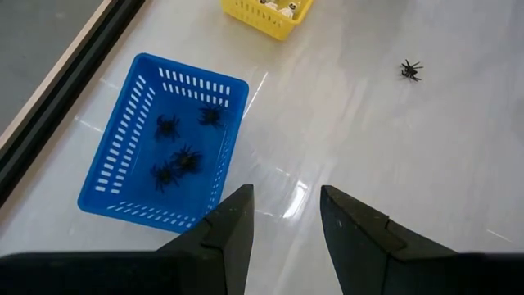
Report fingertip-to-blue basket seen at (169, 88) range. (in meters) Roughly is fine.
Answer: around 0.23 meters
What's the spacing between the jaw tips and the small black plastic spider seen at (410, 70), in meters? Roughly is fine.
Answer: around 0.34 meters
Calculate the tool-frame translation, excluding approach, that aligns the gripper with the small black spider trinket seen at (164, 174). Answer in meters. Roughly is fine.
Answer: 0.12 meters to the left and 0.07 meters down
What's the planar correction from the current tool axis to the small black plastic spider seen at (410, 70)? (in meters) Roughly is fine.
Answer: 0.19 meters to the right and 0.03 meters up
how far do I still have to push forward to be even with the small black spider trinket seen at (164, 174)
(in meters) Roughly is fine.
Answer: around 0.16 meters
